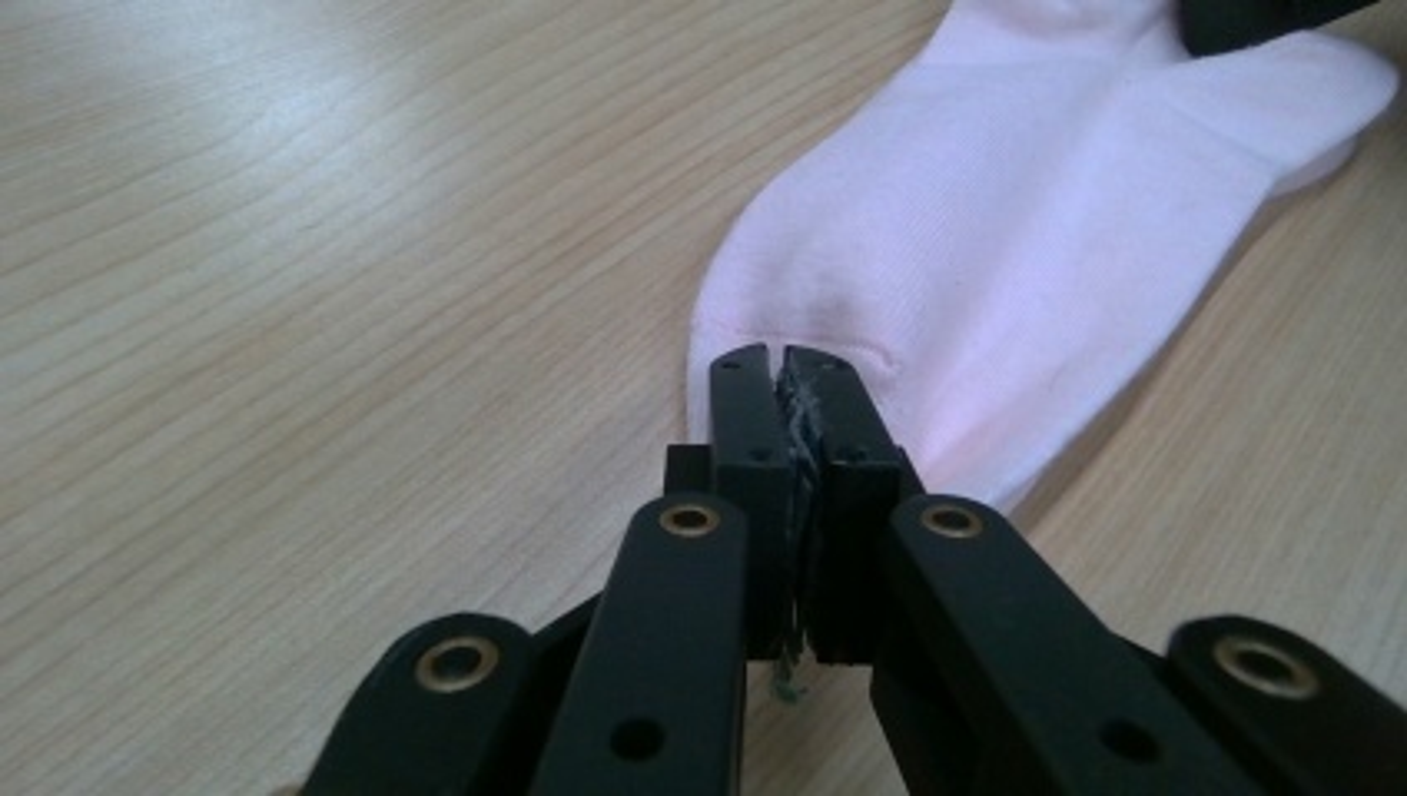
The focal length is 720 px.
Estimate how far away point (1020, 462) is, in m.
0.104
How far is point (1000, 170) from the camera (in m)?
0.140
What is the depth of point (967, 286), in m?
0.116
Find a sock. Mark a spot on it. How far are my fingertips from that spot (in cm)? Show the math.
Where the fingertips would meet: at (765, 446), depth ~ 11.4 cm
Sock: at (983, 247), depth ~ 12.3 cm
Forward = object depth - fingertip depth = 12.3 - 11.4 = 0.9 cm
Right of the fingertips ~ 3.8 cm
Down from the fingertips ~ -3.3 cm
Straight-line distance = sqrt(forward**2 + right**2 + down**2) = sqrt(0.9**2 + 3.8**2 + (-3.3)**2) = 5.1 cm
